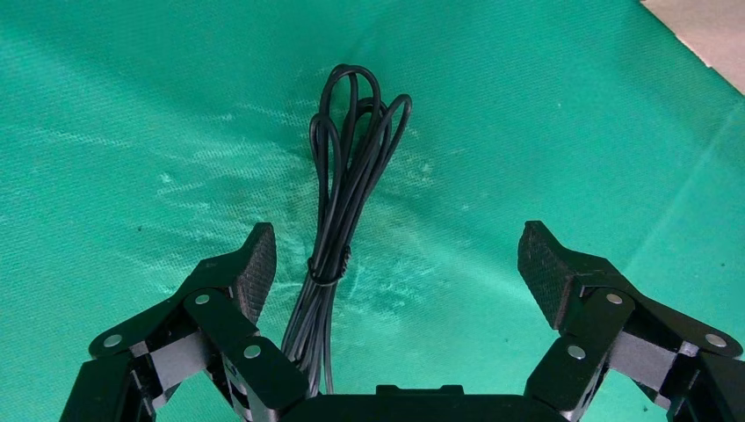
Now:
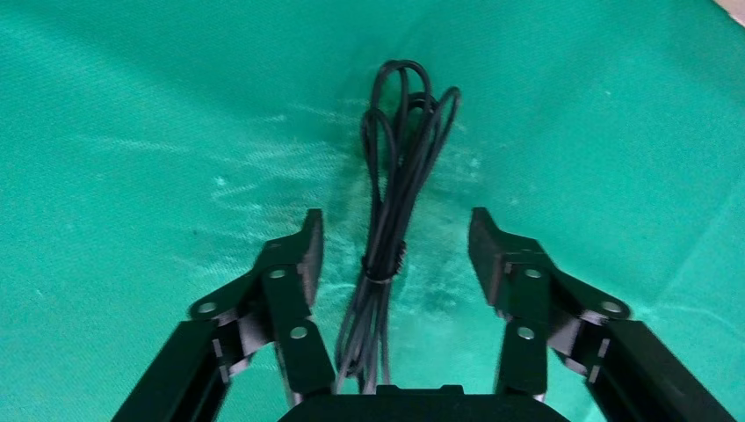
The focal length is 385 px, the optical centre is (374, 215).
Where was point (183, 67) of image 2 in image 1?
[125, 60]
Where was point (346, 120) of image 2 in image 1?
[297, 121]
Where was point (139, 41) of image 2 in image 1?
[76, 31]
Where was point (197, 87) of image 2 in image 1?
[140, 81]
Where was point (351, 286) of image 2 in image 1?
[299, 285]
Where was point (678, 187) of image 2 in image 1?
[623, 197]
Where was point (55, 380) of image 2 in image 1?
out of view
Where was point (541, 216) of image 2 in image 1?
[491, 222]
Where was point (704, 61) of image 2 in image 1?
[650, 78]
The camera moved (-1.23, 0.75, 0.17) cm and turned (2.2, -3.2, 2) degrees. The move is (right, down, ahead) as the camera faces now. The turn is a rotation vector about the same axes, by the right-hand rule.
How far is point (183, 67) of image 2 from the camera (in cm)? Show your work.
In image 1: (125, 60)
Lens distortion: small
With the camera's turn undone = (125, 60) rotated by (-2.2, 3.2, -2) degrees = (153, 90)
Parallax in x = 153 − 183 = -30 px
Pixels from centre = 153 − 374 = -221 px
Depth = (focal length × move right − pixels from centre × move ahead) ÷ parallax = (385 × (-1.23) − (-221) × 0.17) ÷ (-30) = (-473.55 − (-37.57)) ÷ (-30) = -435.98 ÷ (-30) = 14.5 cm
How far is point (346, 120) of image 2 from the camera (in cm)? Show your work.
In image 1: (297, 121)
Lens distortion: small
With the camera's turn undone = (297, 121) rotated by (-2.2, 3.2, -2) degrees = (317, 140)
Parallax in x = 317 − 346 = -29 px
Pixels from centre = 317 − 374 = -57 px
Depth = (focal length × move right − pixels from centre × move ahead) ÷ parallax = (385 × (-1.23) − (-57) × 0.17) ÷ (-29) = (-473.55 − (-9.69)) ÷ (-29) = -463.86 ÷ (-29) = 16.0 cm
